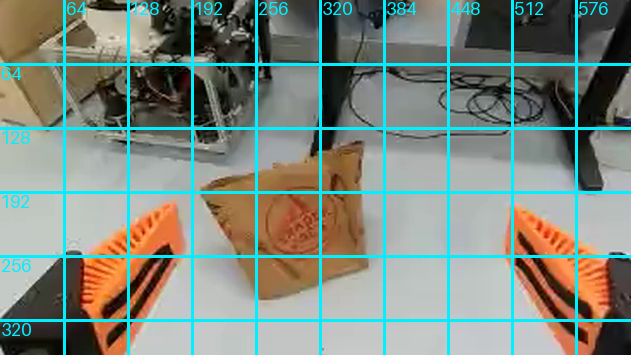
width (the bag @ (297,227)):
30 centimetres.
